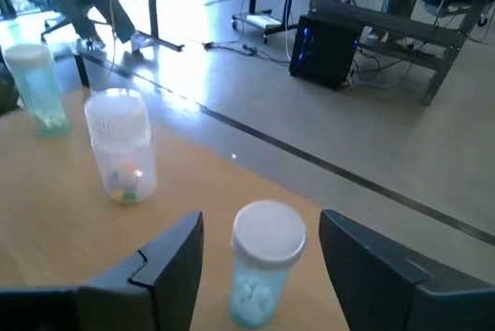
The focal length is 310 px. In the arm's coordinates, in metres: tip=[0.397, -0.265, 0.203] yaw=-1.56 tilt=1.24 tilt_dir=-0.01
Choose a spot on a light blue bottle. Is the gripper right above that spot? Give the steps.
Light blue bottle: pixel (259, 274)
Where the gripper would land: (267, 222)
Gap right in the picture: about -0.002 m
Gap up in the picture: about -0.011 m
Picture right, in the arm's axes = (cos(yaw), sin(yaw)) = (cos(-1.56), sin(-1.56)) = (0.011, -1.000)
Picture up, in the arm's axes = (-sin(yaw), cos(yaw)) = (1.000, 0.011)
Move = gap right * picture right + gap up * picture up = -0.002 * (0.011, -1.000) + (-0.011) * (1.000, 0.011) = (-0.011, 0.002) m
Goal = tip + move = (0.397, -0.265) + (-0.011, 0.002) = (0.386, -0.263) m
Distance to move = sqrt((-0.011)^2 + 0.002^2) = 0.011 m
Lined up (within 0.02 m)? 0.011 < 0.02, so yes
